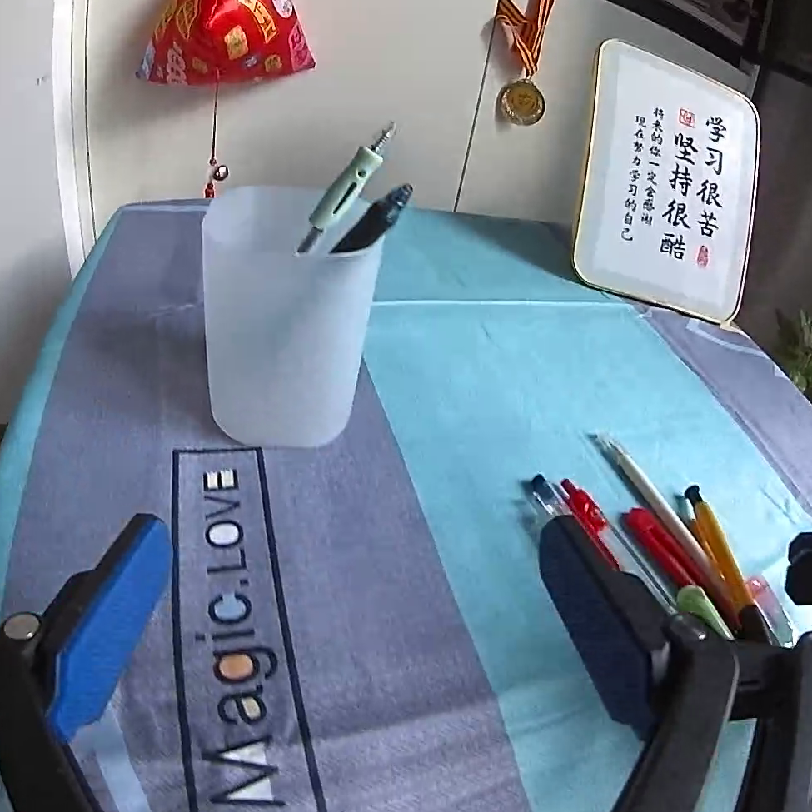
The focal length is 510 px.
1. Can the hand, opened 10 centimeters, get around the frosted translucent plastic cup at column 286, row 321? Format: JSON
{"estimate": true}
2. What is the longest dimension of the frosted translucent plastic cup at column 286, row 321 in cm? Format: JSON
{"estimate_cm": 11.4}
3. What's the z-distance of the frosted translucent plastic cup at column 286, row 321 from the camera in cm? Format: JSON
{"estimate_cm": 17.9}
